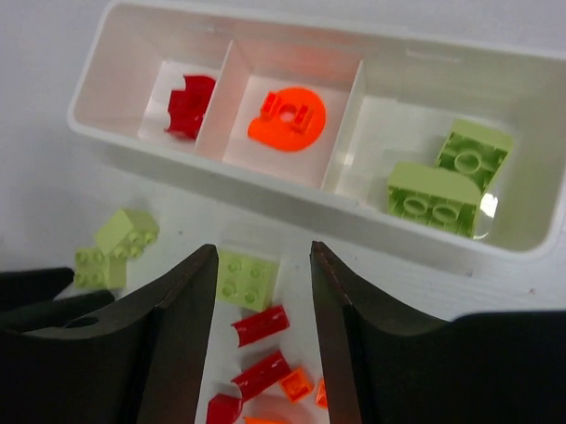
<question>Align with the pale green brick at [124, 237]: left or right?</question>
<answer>left</answer>
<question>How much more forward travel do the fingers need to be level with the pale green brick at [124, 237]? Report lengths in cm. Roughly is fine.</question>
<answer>6 cm</answer>
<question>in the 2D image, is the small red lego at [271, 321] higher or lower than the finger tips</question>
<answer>lower</answer>
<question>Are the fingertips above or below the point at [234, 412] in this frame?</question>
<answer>above</answer>
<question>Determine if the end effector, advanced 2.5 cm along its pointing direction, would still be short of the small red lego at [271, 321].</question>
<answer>nope</answer>
